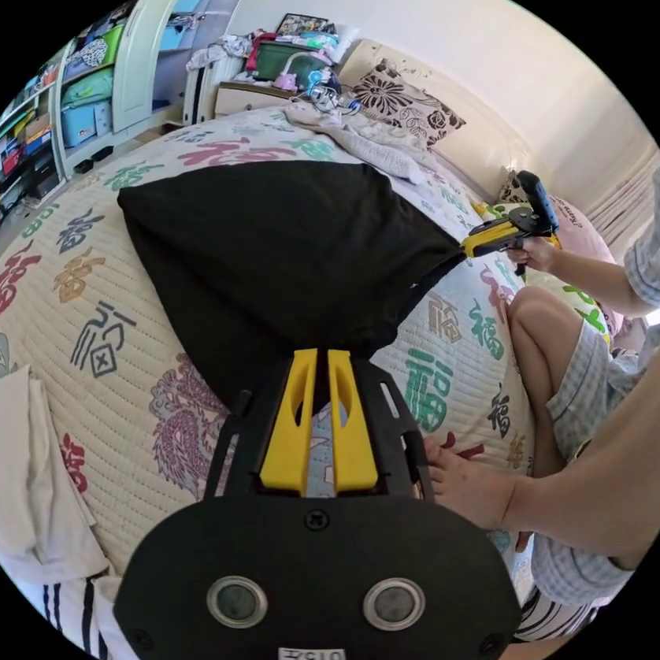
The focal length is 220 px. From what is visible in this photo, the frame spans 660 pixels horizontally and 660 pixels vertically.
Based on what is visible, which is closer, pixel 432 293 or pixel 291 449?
pixel 291 449

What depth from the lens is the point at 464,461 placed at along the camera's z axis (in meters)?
0.223

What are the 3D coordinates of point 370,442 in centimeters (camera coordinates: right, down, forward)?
(1.5, 3.9, 7.1)

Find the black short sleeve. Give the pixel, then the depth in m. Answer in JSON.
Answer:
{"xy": [272, 253], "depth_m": 0.216}

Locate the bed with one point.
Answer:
[53, 276]

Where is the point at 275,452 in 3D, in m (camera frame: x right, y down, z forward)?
(-0.018, 0.041, 0.066)

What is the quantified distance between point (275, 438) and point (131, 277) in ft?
0.712

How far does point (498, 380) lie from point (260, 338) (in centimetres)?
37.3

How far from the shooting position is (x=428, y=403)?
0.227 meters

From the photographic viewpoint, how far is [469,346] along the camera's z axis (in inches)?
11.82

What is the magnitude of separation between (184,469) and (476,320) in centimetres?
44.6

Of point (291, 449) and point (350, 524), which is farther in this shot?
point (291, 449)

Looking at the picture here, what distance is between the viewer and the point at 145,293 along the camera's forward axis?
0.160 meters

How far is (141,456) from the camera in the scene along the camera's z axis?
0.109 metres

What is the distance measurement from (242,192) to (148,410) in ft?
0.862

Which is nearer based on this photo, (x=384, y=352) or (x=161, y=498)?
(x=161, y=498)

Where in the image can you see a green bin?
(271, 58)

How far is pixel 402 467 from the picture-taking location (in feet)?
0.198

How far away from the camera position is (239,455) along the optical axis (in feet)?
0.205

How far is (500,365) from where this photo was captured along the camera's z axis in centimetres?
32.0
